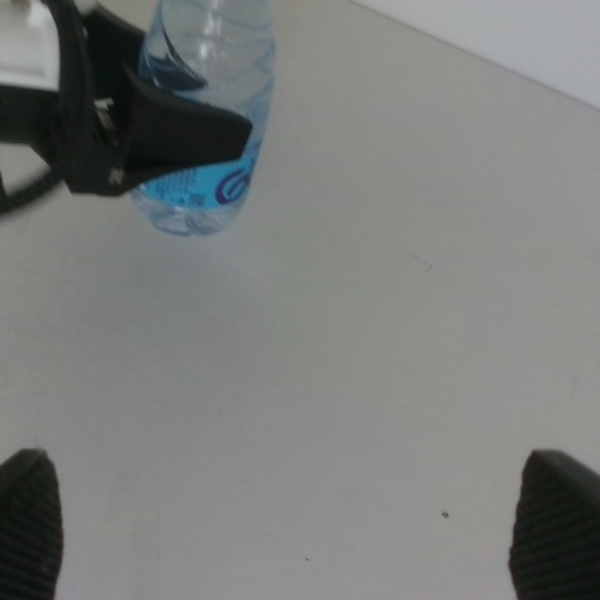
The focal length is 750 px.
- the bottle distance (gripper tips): 26.9 cm
